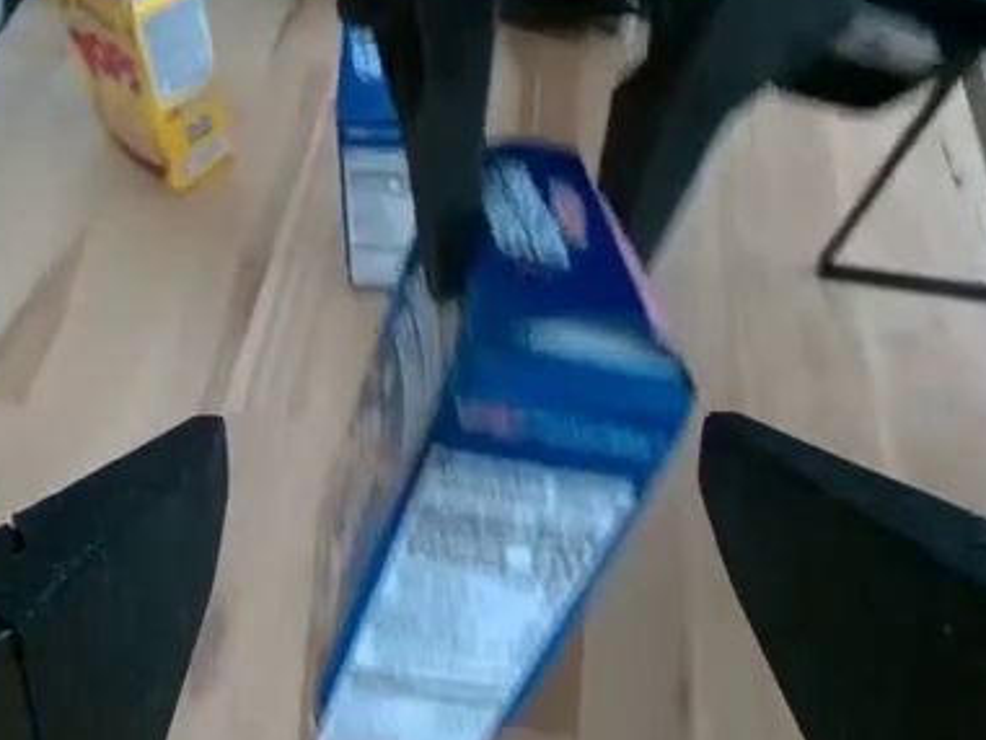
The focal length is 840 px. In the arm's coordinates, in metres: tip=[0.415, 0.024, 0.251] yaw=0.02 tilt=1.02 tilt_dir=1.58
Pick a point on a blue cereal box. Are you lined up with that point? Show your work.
Blue cereal box: pixel (368, 130)
Going straight down, the gripper lands at: (449, 573)
Offset right in the picture ≈ -0.020 m
Offset up in the picture ≈ 0.218 m
Picture right, in the arm's axes = (cos(yaw), sin(yaw)) = (cos(0.02), sin(0.02)) = (1.000, 0.020)
Picture up, in the arm's axes = (-sin(yaw), cos(yaw)) = (-0.020, 1.000)
Move = offset right · picture right + offset up · picture up = -0.020 · (1.000, 0.020) + 0.218 · (-0.020, 1.000) = (-0.024, 0.218) m
New position = tip + move = (0.415, 0.024) + (-0.024, 0.218) = (0.391, 0.242) m
Distance to move = √((-0.024)² + 0.218²) = 0.219 m
Lined up (within 0.02 m)? 0.219 ≥ 0.02, so no
